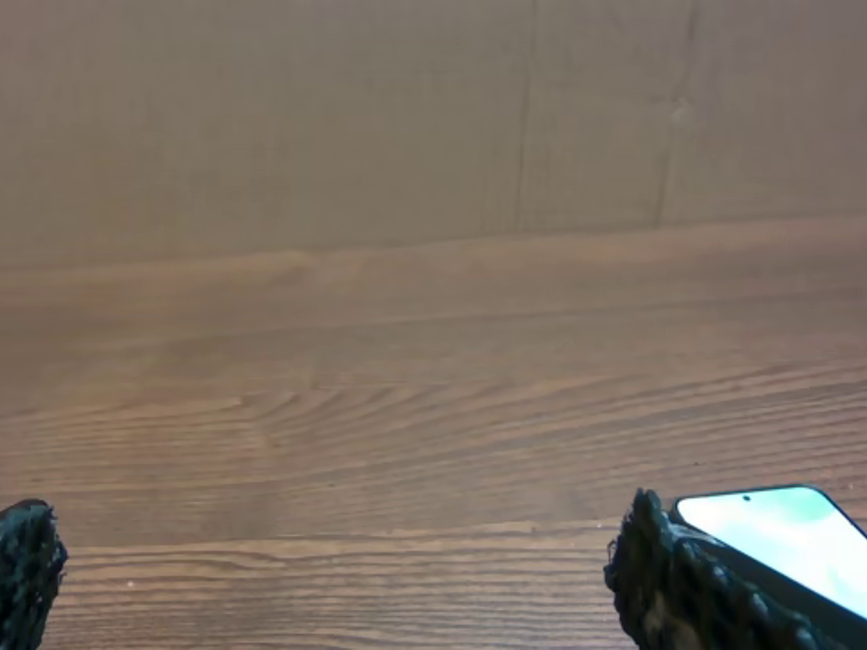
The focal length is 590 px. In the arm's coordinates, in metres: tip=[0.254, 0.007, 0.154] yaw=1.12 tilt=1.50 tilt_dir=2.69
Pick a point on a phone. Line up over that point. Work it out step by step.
Phone: pixel (783, 524)
Going straight down, the gripper lands: below the image
Gap right in the image ≈ 0.195 m
Gap up in the image ≈ 0.123 m
Image right, in the arm's axes = (cos(yaw), sin(yaw)) = (cos(1.12), sin(1.12)) = (0.436, 0.900)
Image up, in the arm's axes = (-sin(yaw), cos(yaw)) = (-0.900, 0.436)
Move = gap right × image right + gap up × image up = 0.195 × (0.436, 0.900) + 0.123 × (-0.900, 0.436) = (-0.026, 0.229) m
New position = tip + move = (0.254, 0.007) + (-0.026, 0.229) = (0.228, 0.236) m
Distance to move = √((-0.026)² + 0.229²) = 0.230 m
Lined up already (within 0.02 m)? 0.230 ≥ 0.02, so no
